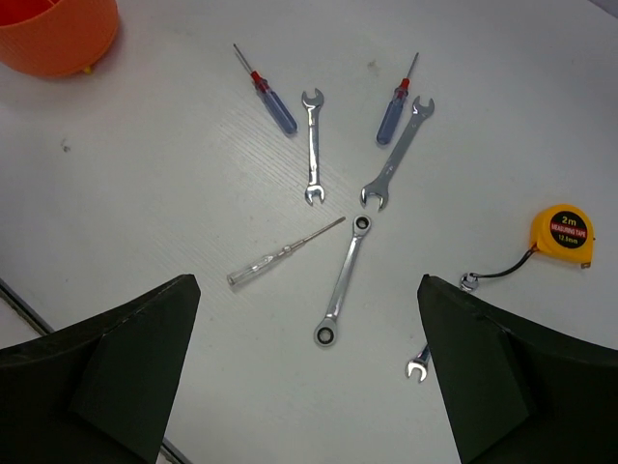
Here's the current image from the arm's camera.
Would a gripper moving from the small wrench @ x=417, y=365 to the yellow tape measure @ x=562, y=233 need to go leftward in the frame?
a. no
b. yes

a. no

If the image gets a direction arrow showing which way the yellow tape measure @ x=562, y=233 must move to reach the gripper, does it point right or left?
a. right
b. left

b. left

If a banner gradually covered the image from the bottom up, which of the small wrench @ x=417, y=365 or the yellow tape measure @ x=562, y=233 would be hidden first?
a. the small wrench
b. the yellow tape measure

a. the small wrench

